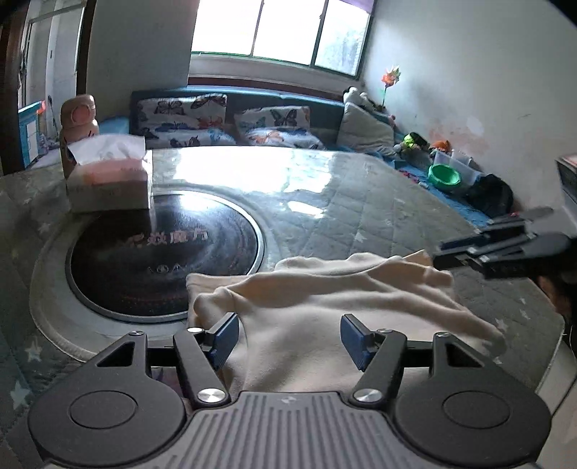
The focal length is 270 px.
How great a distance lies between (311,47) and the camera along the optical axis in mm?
2310

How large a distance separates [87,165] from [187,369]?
1.116ft

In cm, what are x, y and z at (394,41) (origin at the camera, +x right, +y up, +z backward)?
(113.4, 234.6, -208.6)

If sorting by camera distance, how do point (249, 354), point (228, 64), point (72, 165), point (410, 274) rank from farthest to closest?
point (228, 64) > point (72, 165) > point (410, 274) > point (249, 354)

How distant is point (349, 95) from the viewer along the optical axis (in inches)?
83.69

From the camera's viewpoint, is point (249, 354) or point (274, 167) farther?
point (274, 167)

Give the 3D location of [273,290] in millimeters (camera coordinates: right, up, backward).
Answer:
(-15, -28, -213)

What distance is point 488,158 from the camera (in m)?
1.64

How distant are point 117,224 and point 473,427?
1.193 feet

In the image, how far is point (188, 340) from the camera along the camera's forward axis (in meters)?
0.09

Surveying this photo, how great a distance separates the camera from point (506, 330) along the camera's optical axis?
249mm

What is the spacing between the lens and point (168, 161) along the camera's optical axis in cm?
45.5

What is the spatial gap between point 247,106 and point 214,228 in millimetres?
1760

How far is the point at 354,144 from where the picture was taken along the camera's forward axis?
2.08 meters

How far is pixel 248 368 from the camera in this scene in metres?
0.16

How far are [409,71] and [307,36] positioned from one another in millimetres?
1168

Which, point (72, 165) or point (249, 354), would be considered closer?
point (249, 354)
